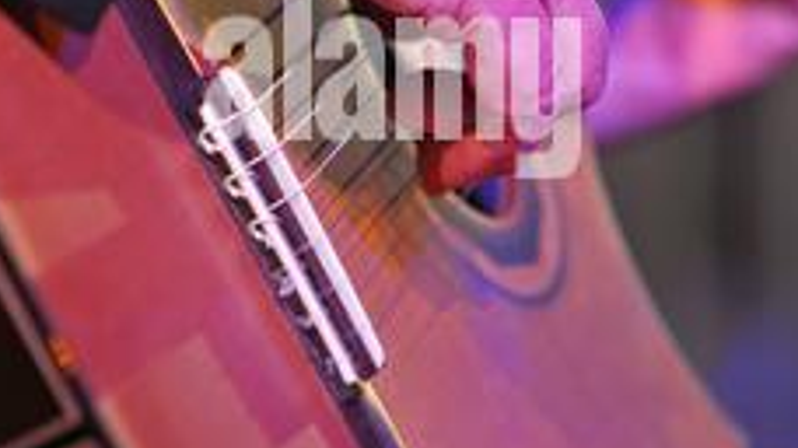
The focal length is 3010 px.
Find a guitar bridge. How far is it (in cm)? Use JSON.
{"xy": [288, 229], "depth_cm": 71.6}
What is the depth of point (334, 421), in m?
0.718
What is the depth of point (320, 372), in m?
0.719
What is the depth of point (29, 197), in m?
0.664
